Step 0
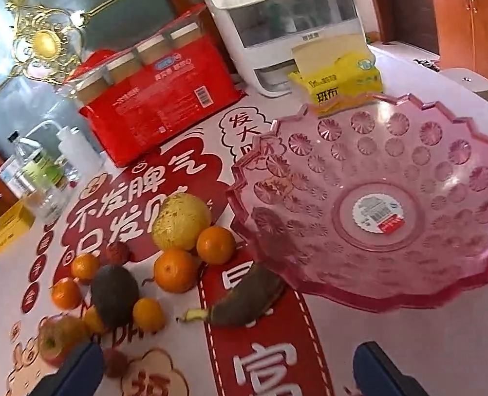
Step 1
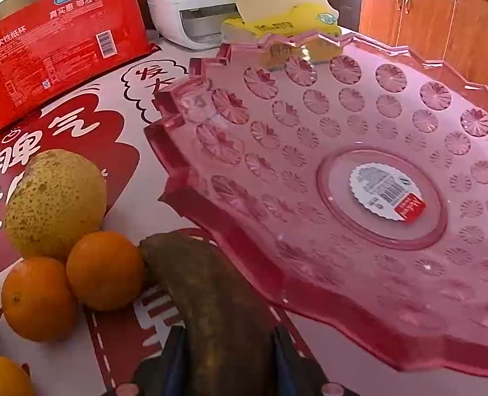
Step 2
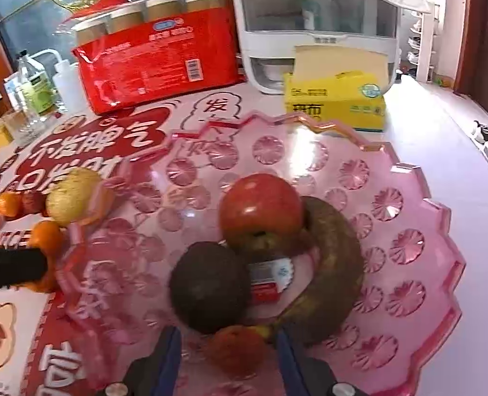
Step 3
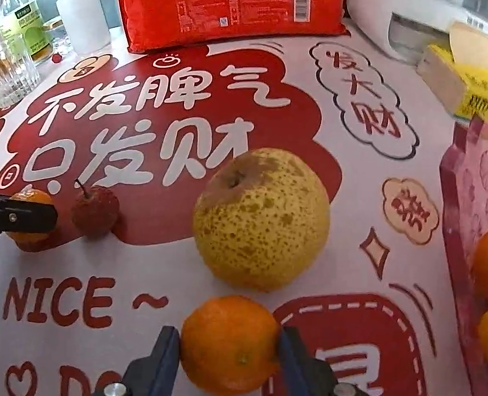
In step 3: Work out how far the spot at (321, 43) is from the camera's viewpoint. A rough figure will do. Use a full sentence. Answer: The camera sees the spot at (321, 43) at a depth of 0.35 m.
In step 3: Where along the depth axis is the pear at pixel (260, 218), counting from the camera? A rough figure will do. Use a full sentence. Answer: The pear at pixel (260, 218) sits 0.12 m from the camera.
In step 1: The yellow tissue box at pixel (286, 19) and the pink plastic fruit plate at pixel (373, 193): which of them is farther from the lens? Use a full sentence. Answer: In terms of distance to the camera, between the yellow tissue box at pixel (286, 19) and the pink plastic fruit plate at pixel (373, 193) the larger belongs to the yellow tissue box.
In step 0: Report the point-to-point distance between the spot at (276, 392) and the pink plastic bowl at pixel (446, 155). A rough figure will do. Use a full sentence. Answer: From the spot at (276, 392) to the pink plastic bowl at pixel (446, 155) it is 0.29 m.
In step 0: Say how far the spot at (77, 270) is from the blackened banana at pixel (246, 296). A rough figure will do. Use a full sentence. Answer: The distance from the spot at (77, 270) to the blackened banana at pixel (246, 296) is 0.25 m.
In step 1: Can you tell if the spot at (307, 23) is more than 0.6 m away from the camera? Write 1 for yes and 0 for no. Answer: 0
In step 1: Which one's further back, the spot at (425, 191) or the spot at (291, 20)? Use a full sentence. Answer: Depth comparison of the spot at (425, 191) and the spot at (291, 20): the farther is the spot at (291, 20).
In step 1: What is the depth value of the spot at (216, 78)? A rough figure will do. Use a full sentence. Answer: The z-distance from the camera to the spot at (216, 78) is 0.18 m.
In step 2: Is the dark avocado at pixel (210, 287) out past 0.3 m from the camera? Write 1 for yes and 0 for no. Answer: 0
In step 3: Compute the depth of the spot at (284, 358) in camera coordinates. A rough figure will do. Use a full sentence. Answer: Seen from the camera, the spot at (284, 358) lies at a depth of 0.10 m.
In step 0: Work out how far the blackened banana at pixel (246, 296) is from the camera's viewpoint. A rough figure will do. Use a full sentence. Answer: From the lens, the blackened banana at pixel (246, 296) is about 0.24 m away.
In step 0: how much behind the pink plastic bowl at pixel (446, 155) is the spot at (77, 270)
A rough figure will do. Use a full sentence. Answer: Along the optical axis, the spot at (77, 270) is offset behind the pink plastic bowl at pixel (446, 155) by 0.07 m.
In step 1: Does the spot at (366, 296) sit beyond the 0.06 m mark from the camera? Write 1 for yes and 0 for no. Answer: 1
